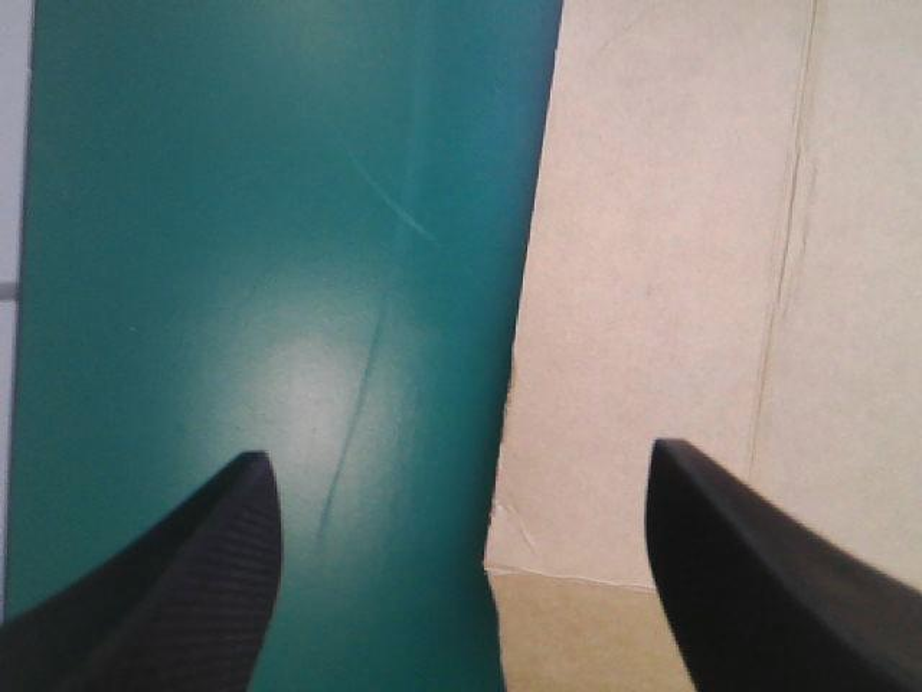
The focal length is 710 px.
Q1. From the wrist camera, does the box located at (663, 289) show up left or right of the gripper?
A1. right

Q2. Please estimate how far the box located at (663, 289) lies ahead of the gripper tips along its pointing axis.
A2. 6.8in

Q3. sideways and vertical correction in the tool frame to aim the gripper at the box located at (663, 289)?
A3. right: 3.3in, down: 0.9in

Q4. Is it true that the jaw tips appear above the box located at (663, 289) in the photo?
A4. no

